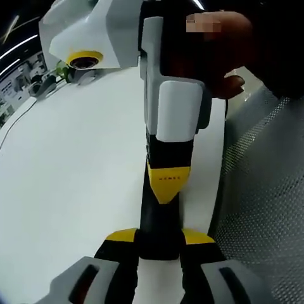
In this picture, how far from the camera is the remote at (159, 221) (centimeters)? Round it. Approximately 11 cm.
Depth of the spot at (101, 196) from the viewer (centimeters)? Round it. 14 cm.
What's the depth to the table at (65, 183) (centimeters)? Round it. The camera is 16 cm from the table at (65, 183).
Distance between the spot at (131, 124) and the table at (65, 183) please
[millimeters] Estimated: 141 mm.
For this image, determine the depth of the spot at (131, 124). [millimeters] Its depth is about 221 mm.
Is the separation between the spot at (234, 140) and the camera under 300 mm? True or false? true
